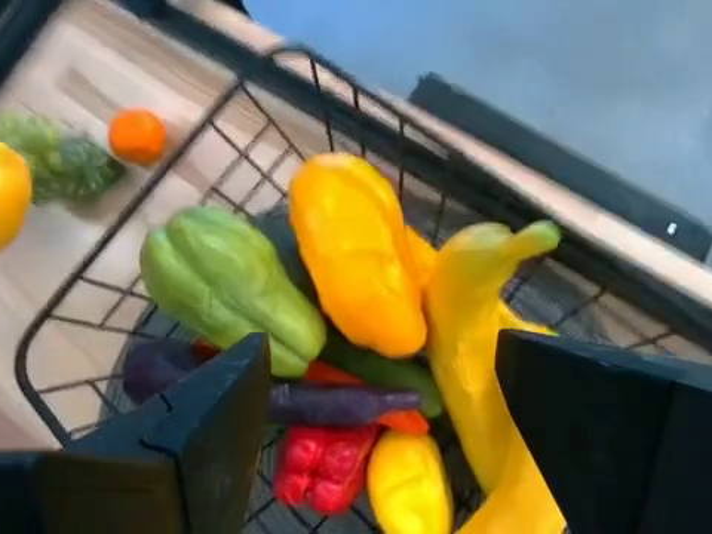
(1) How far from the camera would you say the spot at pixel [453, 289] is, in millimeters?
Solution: 232 millimeters.
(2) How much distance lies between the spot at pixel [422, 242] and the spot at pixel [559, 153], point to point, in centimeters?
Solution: 50.3 centimeters.
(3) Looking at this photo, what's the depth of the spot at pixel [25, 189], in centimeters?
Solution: 24.0 centimeters.
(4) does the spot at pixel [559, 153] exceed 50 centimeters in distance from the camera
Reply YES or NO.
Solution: YES.
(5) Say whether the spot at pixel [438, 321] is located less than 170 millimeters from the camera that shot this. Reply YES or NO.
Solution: NO.
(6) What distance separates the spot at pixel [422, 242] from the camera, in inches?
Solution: 10.8 inches.
